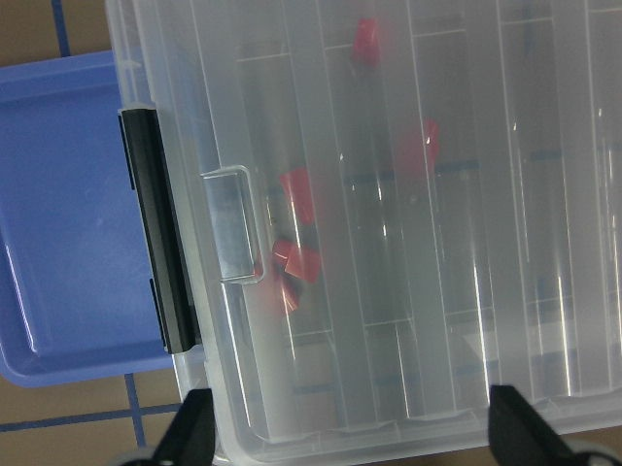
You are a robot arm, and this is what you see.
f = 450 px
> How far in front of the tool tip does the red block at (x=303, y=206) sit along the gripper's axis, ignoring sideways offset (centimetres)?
11.9 centimeters
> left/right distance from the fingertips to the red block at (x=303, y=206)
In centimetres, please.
left 1.9 centimeters
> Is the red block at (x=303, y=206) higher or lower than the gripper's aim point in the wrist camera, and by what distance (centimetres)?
up 6.2 centimeters
